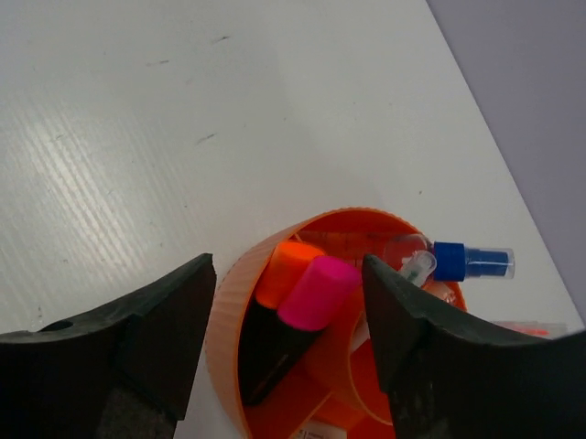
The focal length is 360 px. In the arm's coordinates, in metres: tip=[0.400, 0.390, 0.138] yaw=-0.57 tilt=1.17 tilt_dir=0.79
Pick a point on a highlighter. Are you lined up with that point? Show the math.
Highlighter: pixel (330, 279)
Where the gripper would land if it went straight down: (267, 268)
Error right in the picture ≈ 0.019 m
Error up in the picture ≈ -0.006 m
Picture right, in the arm's axes = (cos(yaw), sin(yaw)) = (cos(-0.57), sin(-0.57)) = (0.842, -0.540)
Picture up, in the arm's axes = (-sin(yaw), cos(yaw)) = (0.540, 0.842)
Move = error right × picture right + error up × picture up = 0.019 × (0.842, -0.540) + (-0.006) × (0.540, 0.842) = (0.013, -0.015) m
New position = tip + move = (0.400, 0.390) + (0.013, -0.015) = (0.413, 0.375) m
Length of the move = √(0.013² + (-0.015)²) = 0.01985 m
Lined up (within 0.02 m)? 0.01985 < 0.02, so yes
